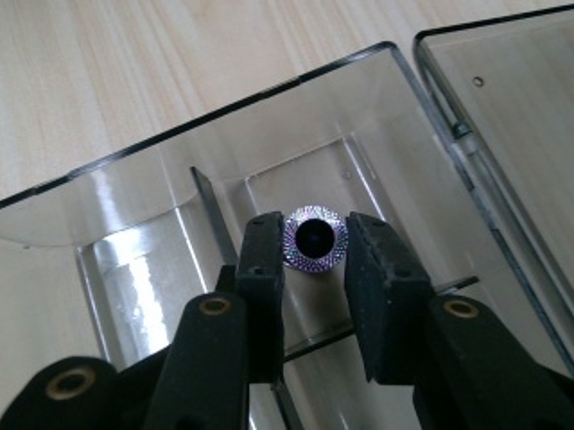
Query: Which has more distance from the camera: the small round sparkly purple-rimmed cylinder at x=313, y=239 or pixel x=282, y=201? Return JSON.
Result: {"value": "pixel x=282, y=201"}
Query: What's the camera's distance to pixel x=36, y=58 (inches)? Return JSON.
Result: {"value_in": 6.3}
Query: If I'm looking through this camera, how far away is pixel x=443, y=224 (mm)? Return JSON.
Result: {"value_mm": 130}
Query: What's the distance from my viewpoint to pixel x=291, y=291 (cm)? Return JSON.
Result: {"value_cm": 12.5}
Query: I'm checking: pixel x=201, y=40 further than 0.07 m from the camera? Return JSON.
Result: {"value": true}
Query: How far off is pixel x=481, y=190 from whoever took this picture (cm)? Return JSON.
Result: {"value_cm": 8.7}
